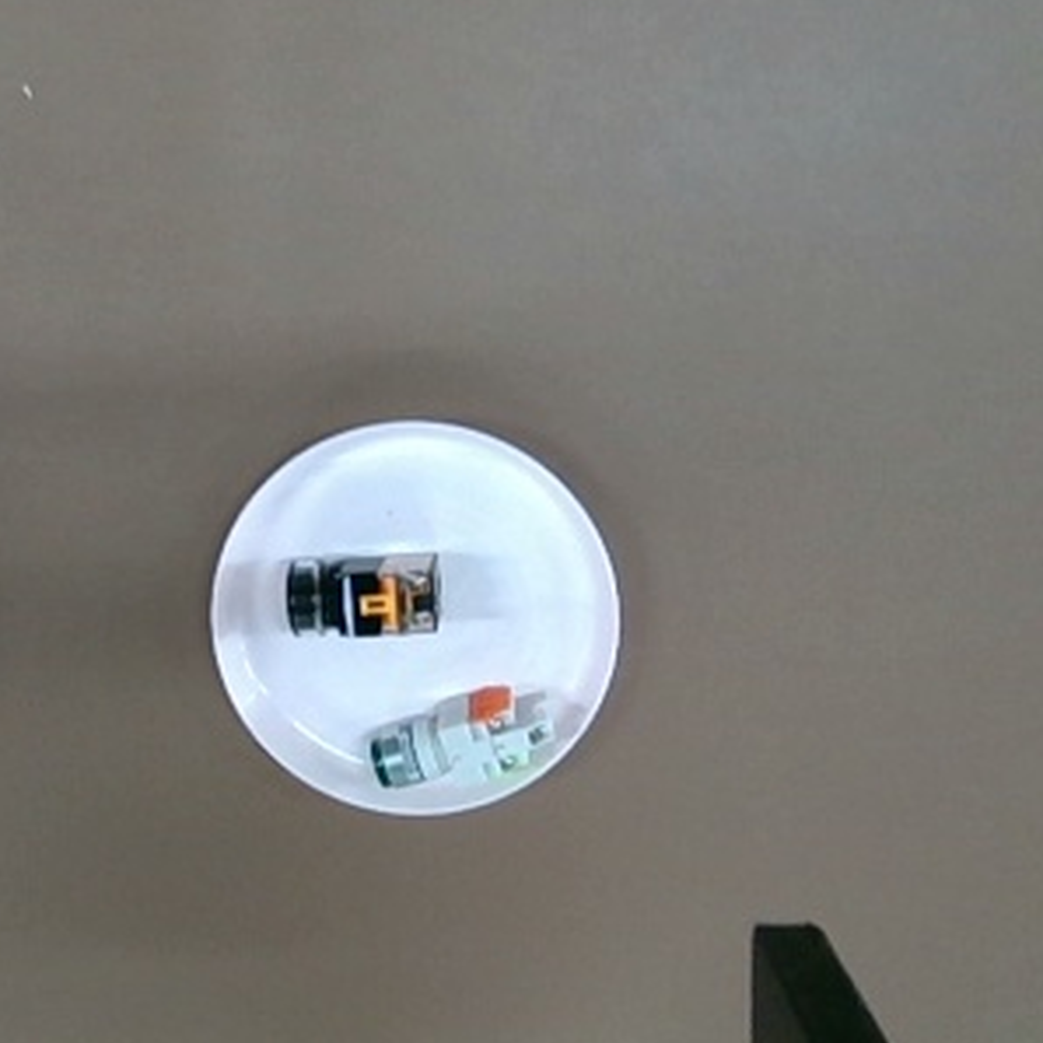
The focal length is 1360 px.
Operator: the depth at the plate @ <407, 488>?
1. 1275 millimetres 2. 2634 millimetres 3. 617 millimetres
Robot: 3. 617 millimetres
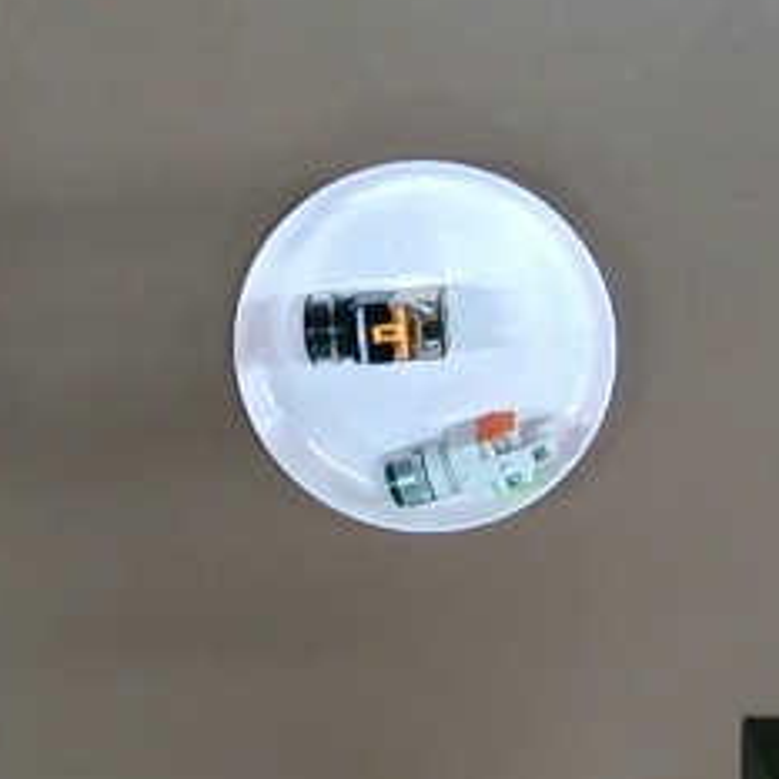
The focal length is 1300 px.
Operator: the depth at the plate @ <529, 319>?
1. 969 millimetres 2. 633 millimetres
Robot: 2. 633 millimetres
